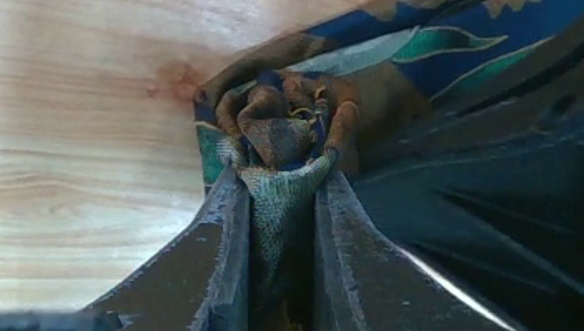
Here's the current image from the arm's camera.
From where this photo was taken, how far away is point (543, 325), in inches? 6.6 inches from the camera.
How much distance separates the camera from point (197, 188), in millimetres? Approximately 192 millimetres.
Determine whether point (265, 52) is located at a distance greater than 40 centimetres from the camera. Nope.
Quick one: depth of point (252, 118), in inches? The camera is 5.6 inches from point (252, 118).
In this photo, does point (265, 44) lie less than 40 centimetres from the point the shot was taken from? Yep.
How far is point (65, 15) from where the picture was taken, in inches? Roughly 6.6 inches from the viewpoint.
